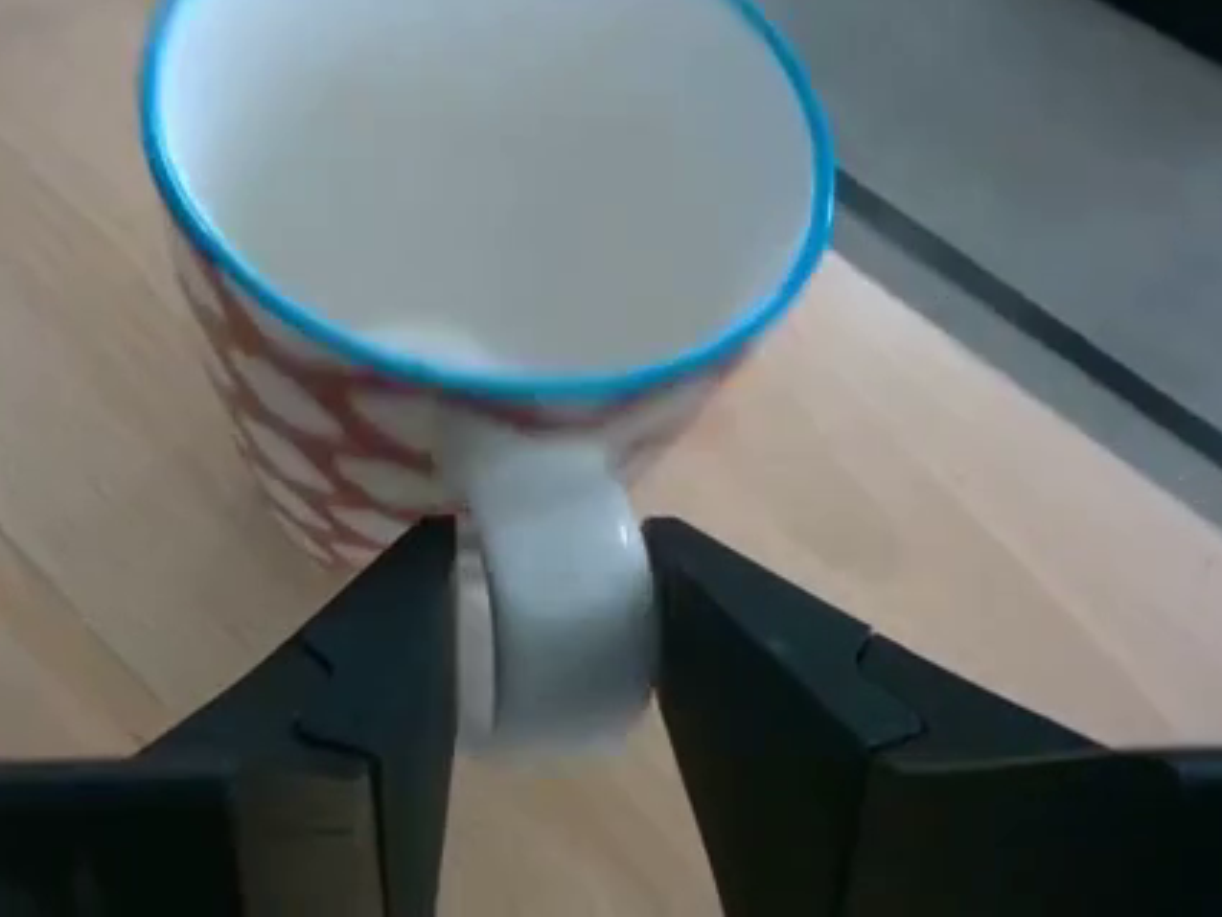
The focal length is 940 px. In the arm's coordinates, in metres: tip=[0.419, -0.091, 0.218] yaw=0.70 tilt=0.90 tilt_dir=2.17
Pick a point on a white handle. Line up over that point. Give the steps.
White handle: at (536, 487)
Going straight down, the gripper lands at: (576, 558)
Error right in the picture ≈ -0.007 m
Error up in the picture ≈ 0.004 m
Picture right, in the arm's axes = (cos(yaw), sin(yaw)) = (cos(0.70), sin(0.70)) = (0.765, 0.644)
Picture up, in the arm's axes = (-sin(yaw), cos(yaw)) = (-0.644, 0.765)
Move = error right × picture right + error up × picture up = -0.007 × (0.765, 0.644) + 0.004 × (-0.644, 0.765) = (-0.008, -0.001) m
Target = tip + move = (0.419, -0.091) + (-0.008, -0.001) = (0.411, -0.092) m
Length of the move = √((-0.008)² + (-0.001)²) = 0.008 m
Lined up before moving (within 0.02 m)? 0.008 < 0.02, so yes
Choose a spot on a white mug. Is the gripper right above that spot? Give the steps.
White mug: at (484, 136)
Going straight down, the gripper lands at: (576, 558)
Error right in the picture ≈ -0.011 m
Error up in the picture ≈ 0.066 m
Picture right, in the arm's axes = (cos(yaw), sin(yaw)) = (cos(0.70), sin(0.70)) = (0.765, 0.644)
Picture up, in the arm's axes = (-sin(yaw), cos(yaw)) = (-0.644, 0.765)
Move = error right × picture right + error up × picture up = -0.011 × (0.765, 0.644) + 0.066 × (-0.644, 0.765) = (-0.051, 0.043) m
Target = tip + move = (0.419, -0.091) + (-0.051, 0.043) = (0.368, -0.048) m
Length of the move = √((-0.051)² + 0.043²) = 0.067 m
Lined up (within 0.02 m)? 0.067 ≥ 0.02, so no
